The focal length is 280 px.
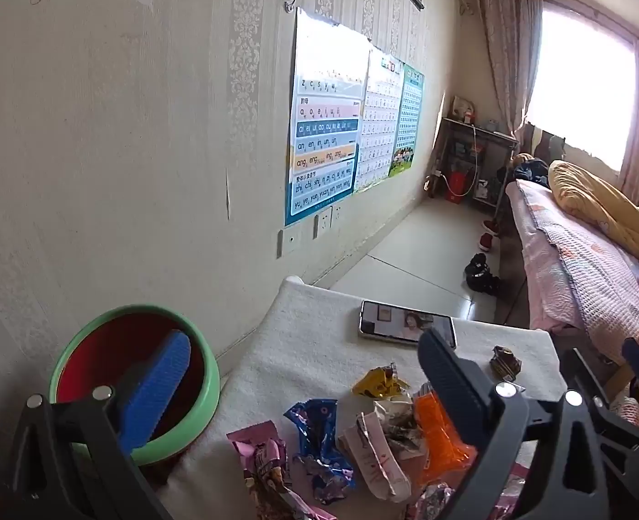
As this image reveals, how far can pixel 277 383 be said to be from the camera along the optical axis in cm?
31.8

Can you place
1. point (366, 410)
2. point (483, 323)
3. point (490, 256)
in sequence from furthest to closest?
1. point (490, 256)
2. point (483, 323)
3. point (366, 410)

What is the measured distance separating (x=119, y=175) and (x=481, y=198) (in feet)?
8.391

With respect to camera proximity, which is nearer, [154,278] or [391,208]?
[154,278]

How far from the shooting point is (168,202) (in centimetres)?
43.9

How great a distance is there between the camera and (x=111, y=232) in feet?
1.186

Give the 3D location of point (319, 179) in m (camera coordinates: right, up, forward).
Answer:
(0.001, 0.241, 0.823)

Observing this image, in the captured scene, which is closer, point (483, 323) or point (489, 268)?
point (483, 323)

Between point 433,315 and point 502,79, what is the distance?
257.5 centimetres

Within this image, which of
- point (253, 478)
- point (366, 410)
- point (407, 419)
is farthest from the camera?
point (366, 410)

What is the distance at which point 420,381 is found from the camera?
0.336 meters

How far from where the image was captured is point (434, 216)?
1962 mm

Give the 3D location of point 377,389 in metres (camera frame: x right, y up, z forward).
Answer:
(0.068, -0.149, 0.296)

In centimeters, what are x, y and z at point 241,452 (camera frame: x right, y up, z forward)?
(-7.1, -18.2, 21.3)

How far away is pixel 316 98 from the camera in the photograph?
0.657 metres

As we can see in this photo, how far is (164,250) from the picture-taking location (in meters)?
0.469

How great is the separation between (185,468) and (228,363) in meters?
0.596

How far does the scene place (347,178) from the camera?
3.185 ft

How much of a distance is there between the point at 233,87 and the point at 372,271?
1.033 m

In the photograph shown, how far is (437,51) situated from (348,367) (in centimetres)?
195.7

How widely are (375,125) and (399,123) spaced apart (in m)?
0.295

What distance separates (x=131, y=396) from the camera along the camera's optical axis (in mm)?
62
